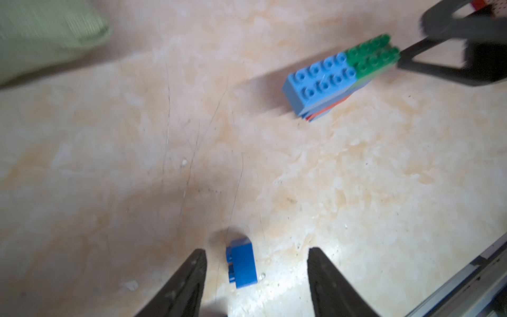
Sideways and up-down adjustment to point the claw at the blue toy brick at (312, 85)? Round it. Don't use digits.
Right: two inches, then up: three inches
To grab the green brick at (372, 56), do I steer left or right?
Right
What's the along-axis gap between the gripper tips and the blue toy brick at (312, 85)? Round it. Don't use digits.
Four inches
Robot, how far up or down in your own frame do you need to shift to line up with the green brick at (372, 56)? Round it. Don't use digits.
Up: four inches
